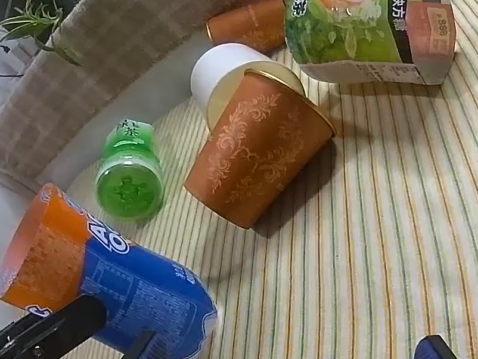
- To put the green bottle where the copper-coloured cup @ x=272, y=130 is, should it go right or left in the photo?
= right
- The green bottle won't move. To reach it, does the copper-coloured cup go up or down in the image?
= down
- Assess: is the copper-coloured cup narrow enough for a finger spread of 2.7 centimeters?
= no
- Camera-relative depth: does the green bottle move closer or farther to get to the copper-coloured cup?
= closer
